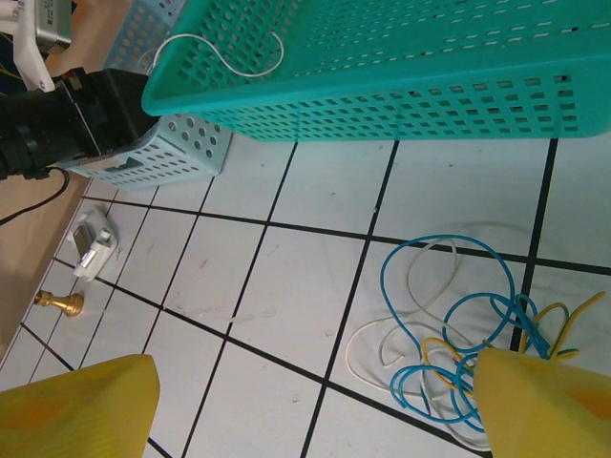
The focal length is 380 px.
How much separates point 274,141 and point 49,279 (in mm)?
418

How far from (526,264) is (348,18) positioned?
0.938ft

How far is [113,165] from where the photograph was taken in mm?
376

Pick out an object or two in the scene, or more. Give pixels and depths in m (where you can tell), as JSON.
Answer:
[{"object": "cables", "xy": [458, 353]}, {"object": "small white plug", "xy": [94, 248], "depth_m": 0.441}]

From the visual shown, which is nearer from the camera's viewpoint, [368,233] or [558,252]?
[558,252]

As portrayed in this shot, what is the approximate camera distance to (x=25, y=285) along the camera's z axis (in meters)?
0.599

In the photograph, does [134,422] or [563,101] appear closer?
[134,422]

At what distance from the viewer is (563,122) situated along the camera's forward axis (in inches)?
7.29

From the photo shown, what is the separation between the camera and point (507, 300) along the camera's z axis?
189 mm

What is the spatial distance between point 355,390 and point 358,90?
171 mm

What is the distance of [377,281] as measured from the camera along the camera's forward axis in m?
0.247

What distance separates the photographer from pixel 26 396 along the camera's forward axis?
7.1 cm

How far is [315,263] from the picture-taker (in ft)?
0.919

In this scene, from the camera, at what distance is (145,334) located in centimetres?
36.4

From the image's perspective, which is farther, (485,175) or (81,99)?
(81,99)

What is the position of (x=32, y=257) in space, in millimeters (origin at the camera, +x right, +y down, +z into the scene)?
(-440, 39, 603)

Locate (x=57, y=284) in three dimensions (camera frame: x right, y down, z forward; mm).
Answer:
(-341, 71, 515)

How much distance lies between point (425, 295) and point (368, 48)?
0.226m
